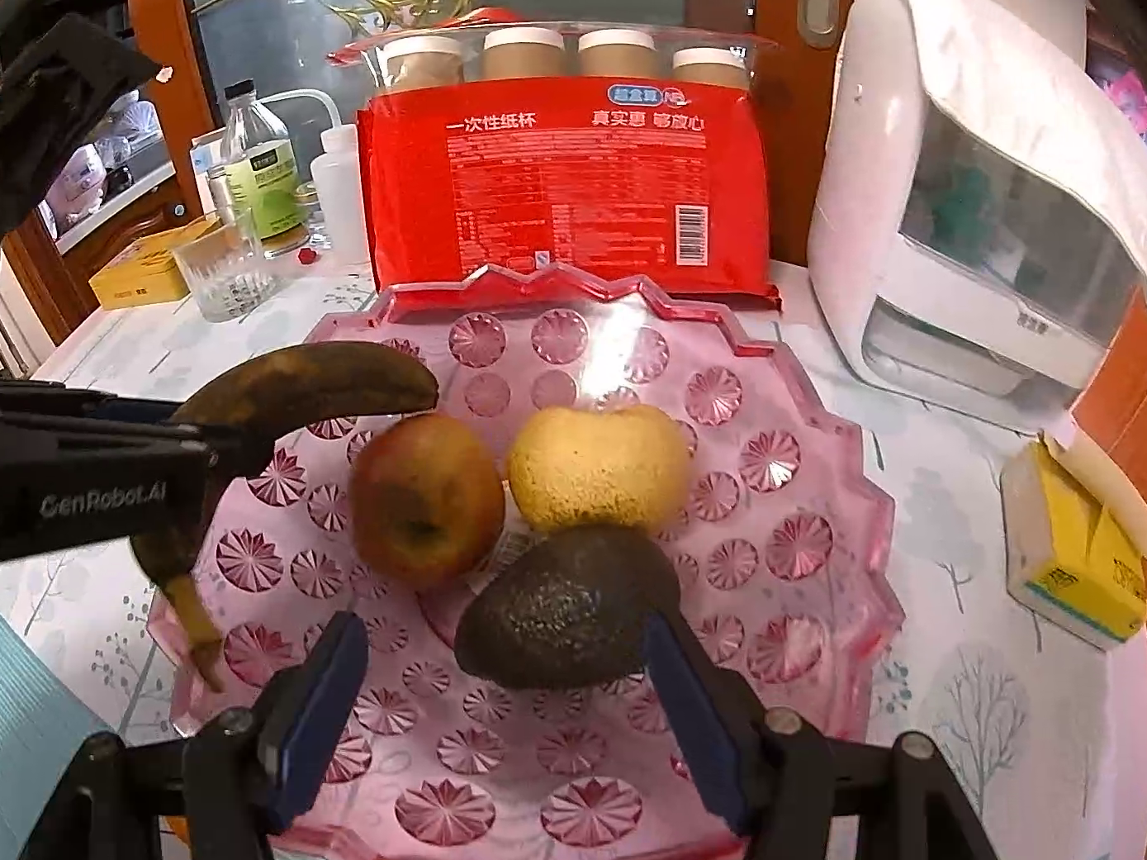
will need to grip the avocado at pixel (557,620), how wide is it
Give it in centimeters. 7 cm.
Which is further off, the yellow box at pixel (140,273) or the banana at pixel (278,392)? The yellow box.
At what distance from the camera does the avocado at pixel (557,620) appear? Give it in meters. 0.15 m.
